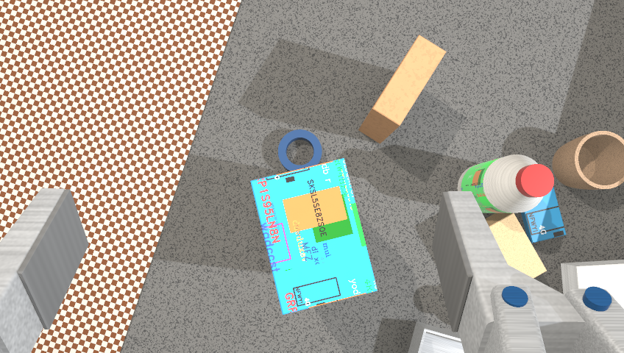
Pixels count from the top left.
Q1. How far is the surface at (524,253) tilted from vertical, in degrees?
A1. 90

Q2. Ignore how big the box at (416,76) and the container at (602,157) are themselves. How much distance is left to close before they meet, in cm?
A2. 18

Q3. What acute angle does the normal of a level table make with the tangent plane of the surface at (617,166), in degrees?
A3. 2

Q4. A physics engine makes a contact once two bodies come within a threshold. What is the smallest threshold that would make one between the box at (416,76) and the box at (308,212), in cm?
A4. 7

